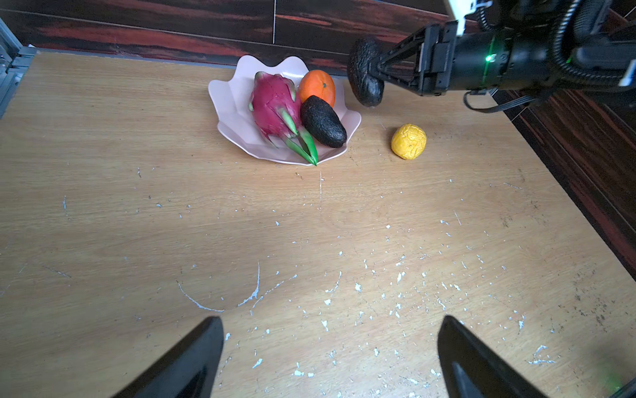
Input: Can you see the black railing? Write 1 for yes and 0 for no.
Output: 0
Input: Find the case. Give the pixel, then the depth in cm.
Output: I don't see the case anywhere in the frame.
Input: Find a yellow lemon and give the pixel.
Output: (408,141)
